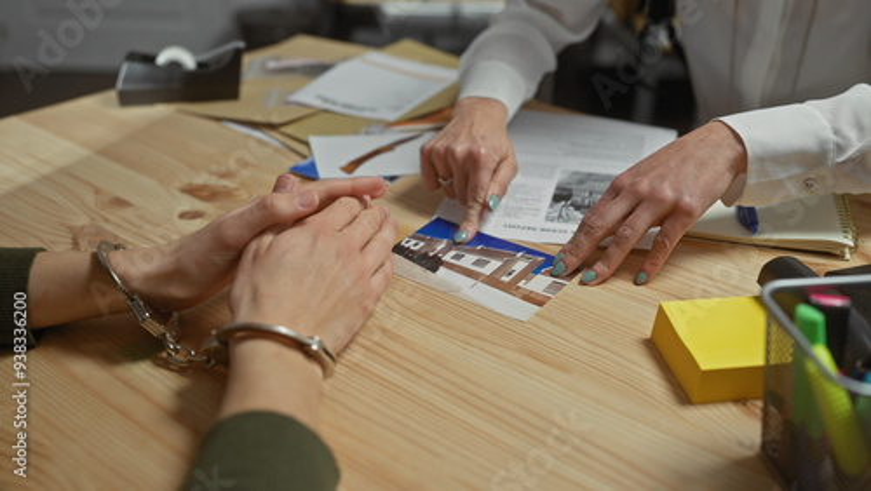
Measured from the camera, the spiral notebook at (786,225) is 90.2 cm away.
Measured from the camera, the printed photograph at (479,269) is 87.2 cm away.
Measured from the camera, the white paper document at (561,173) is 100.4 cm away.
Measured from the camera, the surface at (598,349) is 78.5 cm away.
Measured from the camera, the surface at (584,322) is 81.0 cm away.
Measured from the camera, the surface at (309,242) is 80.8 cm away.
